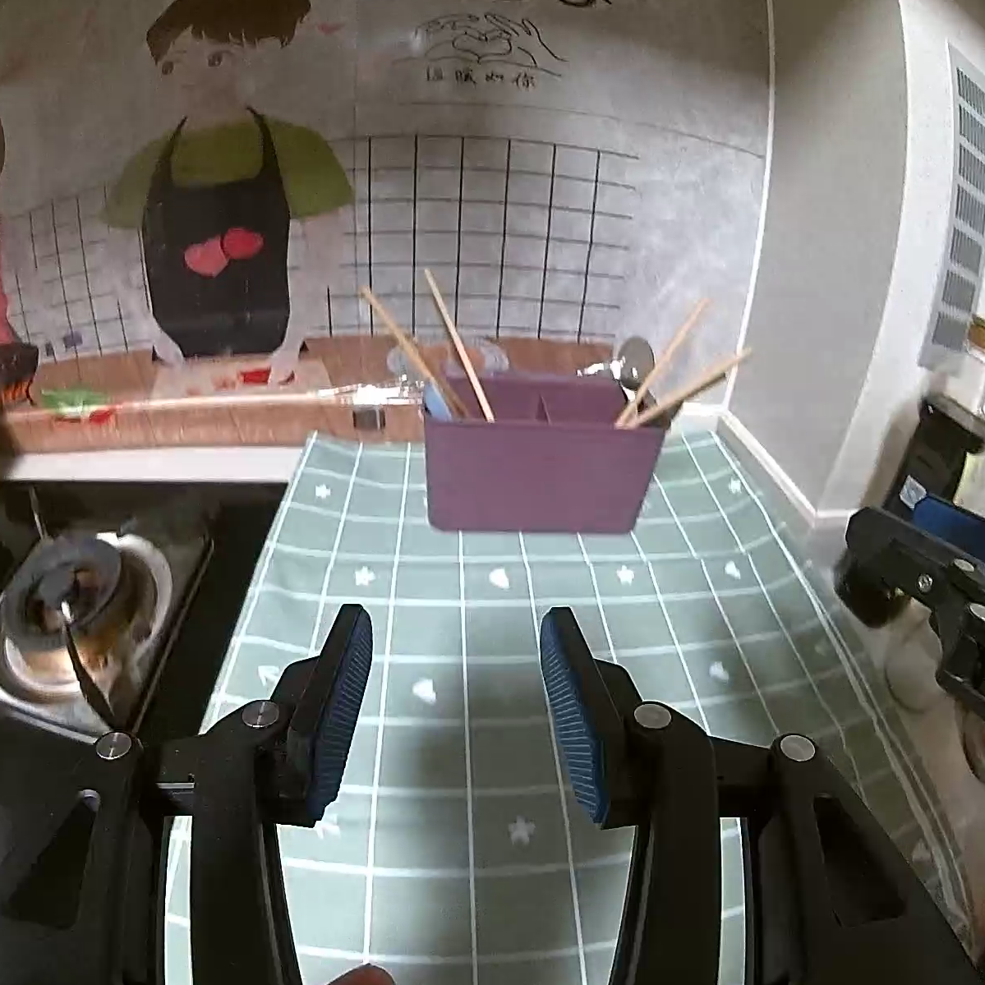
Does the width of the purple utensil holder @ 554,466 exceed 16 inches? Nope
